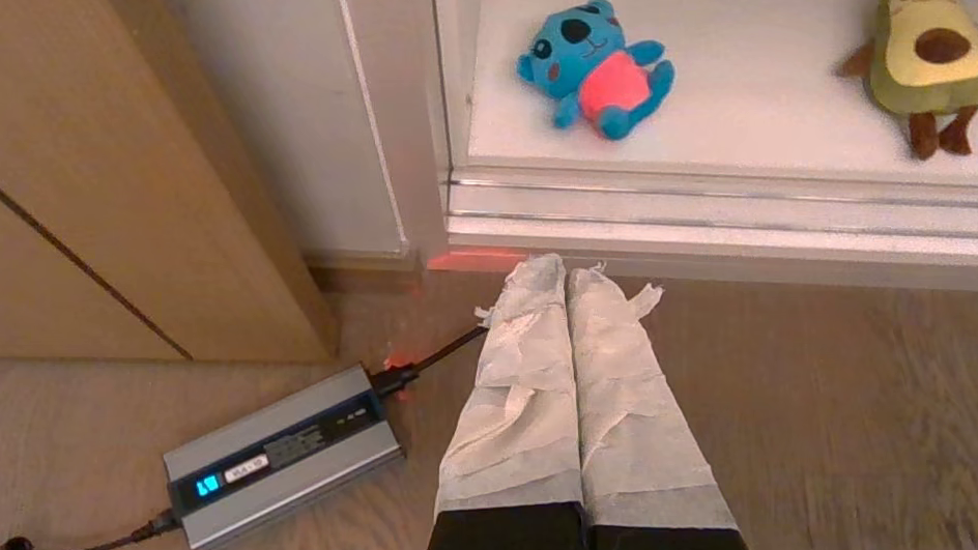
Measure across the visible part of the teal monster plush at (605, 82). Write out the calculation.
Physical size ≈ 15.6 cm
Edges: (540, 30), (646, 115)
Size in the image = √((646 − 540)² + (115 − 30)²) = 136 px
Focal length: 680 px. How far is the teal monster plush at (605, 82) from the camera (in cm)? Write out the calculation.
Depth = focal length × physical size / size in the image = 680 × 15.6 / 136 = 78.0 cm
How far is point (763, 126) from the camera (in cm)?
79.3
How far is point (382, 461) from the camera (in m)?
0.682
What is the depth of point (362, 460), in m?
0.659
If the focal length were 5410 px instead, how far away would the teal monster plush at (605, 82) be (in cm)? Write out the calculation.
Depth = focal length × physical size / size in the image = 5410 × 15.6 / 136 = 620.6 cm
